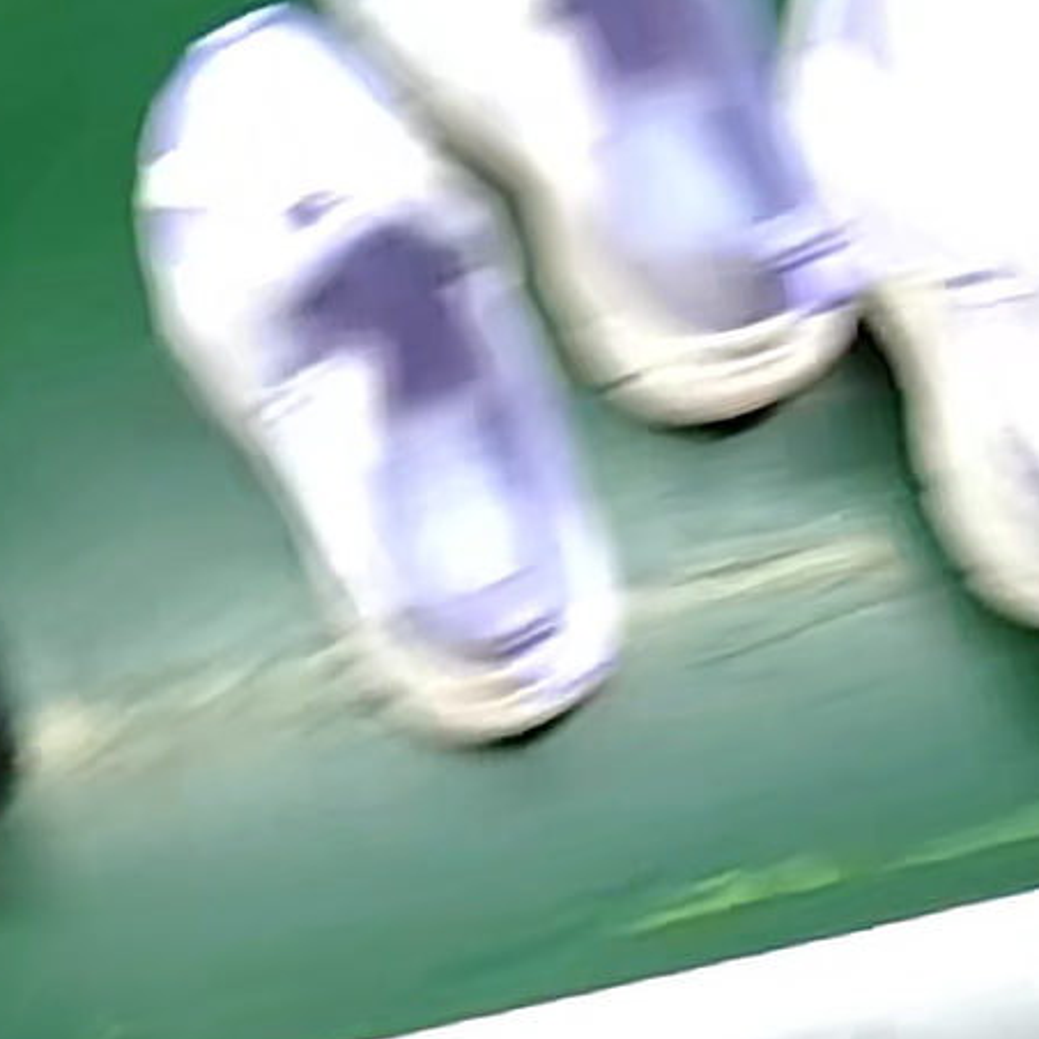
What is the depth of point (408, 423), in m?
0.436
